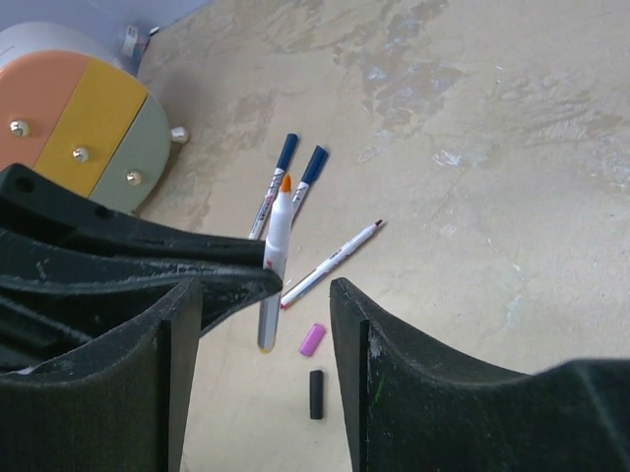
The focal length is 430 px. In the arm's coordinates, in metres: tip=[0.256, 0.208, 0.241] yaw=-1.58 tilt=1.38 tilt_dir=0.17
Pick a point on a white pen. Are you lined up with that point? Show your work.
White pen: at (278, 238)
Where the gripper would land if lowered vertically: (479, 357)
Offset right in the image ≈ -0.012 m
Offset up in the image ≈ 0.030 m
Image right, in the arm's axes = (cos(yaw), sin(yaw)) = (cos(-1.58), sin(-1.58)) = (-0.009, -1.000)
Image up, in the arm's axes = (-sin(yaw), cos(yaw)) = (1.000, -0.009)
Move = offset right · image right + offset up · image up = -0.012 · (-0.009, -1.000) + 0.030 · (1.000, -0.009) = (0.030, 0.012) m
New position = tip + move = (0.256, 0.208) + (0.030, 0.012) = (0.286, 0.220) m
Distance to move = √(0.030² + 0.012²) = 0.032 m
Lined up (within 0.02 m)? 0.032 ≥ 0.02, so no
